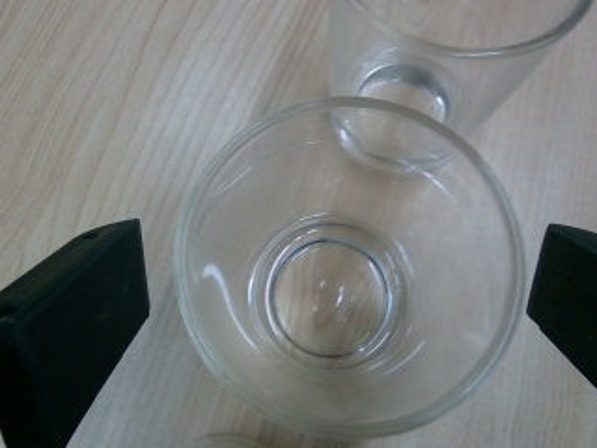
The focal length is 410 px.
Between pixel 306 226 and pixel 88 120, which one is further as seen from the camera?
pixel 88 120

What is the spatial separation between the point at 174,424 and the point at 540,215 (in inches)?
6.77

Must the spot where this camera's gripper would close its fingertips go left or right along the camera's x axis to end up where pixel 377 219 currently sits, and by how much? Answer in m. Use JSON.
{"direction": "right", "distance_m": 0.023}

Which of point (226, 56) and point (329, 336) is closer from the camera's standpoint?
point (329, 336)

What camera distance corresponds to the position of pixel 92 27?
0.209 meters

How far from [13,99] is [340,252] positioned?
0.175 metres

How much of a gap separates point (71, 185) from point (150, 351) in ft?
0.275

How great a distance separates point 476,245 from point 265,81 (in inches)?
4.80

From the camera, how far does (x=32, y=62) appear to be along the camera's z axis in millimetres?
203

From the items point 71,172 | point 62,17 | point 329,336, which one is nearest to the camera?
point 329,336

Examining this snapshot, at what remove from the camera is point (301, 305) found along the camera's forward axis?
163mm

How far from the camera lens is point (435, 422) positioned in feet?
0.495

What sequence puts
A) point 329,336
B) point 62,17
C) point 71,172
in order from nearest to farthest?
point 329,336 → point 71,172 → point 62,17

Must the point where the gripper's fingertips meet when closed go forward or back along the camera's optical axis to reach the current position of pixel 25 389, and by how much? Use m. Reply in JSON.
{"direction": "back", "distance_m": 0.056}

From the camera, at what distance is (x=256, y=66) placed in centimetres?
19.9

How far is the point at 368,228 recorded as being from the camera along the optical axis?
17.0 centimetres

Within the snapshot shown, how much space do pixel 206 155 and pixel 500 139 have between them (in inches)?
5.31

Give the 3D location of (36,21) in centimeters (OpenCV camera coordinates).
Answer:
(-13.7, -10.6, 21.1)

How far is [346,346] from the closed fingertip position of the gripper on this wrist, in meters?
0.061

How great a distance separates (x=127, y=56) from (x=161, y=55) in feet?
0.056

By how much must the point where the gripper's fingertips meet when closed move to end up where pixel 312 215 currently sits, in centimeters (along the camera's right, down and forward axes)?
(-0.4, -1.1, 5.4)

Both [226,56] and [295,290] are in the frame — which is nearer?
[295,290]

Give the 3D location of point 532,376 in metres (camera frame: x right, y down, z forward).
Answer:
(0.090, 0.059, 0.154)

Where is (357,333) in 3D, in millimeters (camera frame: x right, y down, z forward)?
(23, 43, 160)

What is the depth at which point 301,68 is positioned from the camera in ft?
0.650

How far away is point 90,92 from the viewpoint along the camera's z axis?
19.7cm

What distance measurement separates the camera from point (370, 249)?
6.64 inches
